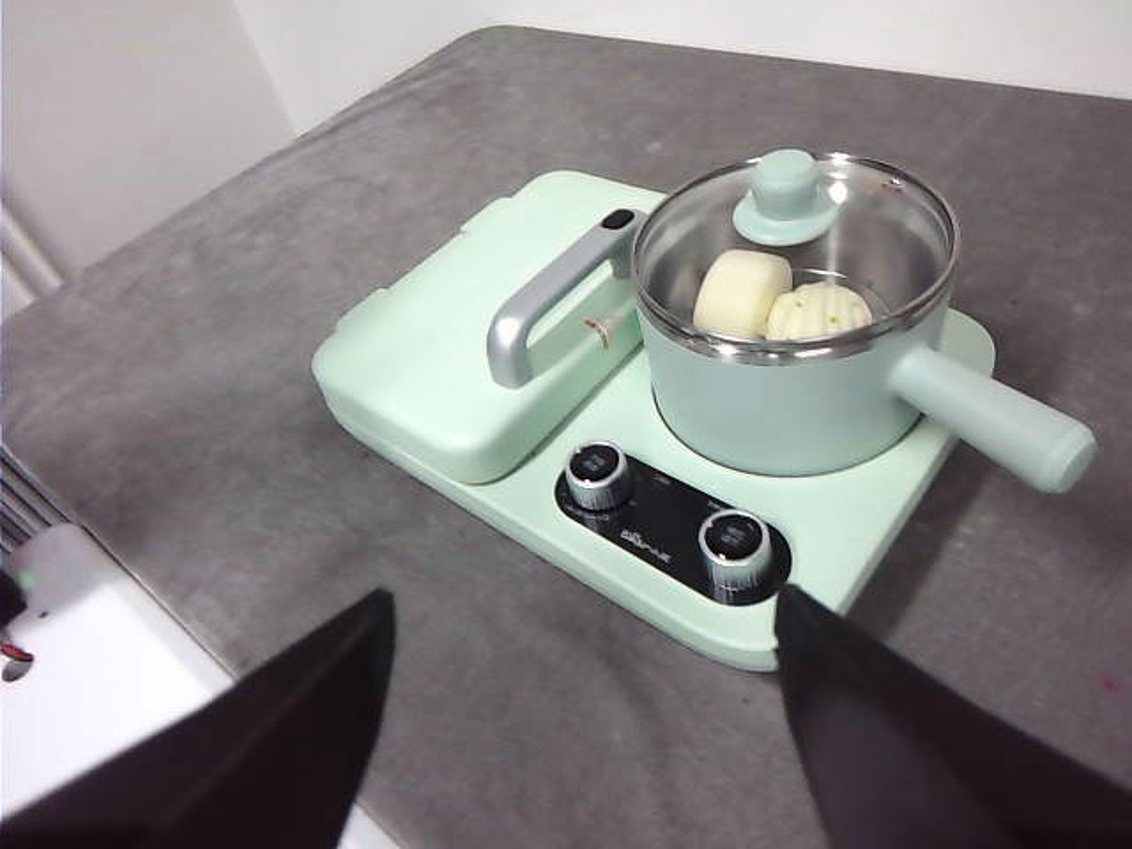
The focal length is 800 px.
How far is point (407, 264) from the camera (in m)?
0.72
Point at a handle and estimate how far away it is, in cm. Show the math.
Position in the image: (607, 239)
Endpoints: (490, 369), (639, 212)
Size in pixels = √((639 − 490)² + (369 − 212)²) = 216 px
Real size ≈ 13.3 cm
Depth = focal length × real size ÷ size in pixels = 800 × 13.3 ÷ 216 = 49.3 cm
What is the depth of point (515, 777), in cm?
39.0
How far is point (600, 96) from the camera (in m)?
0.88
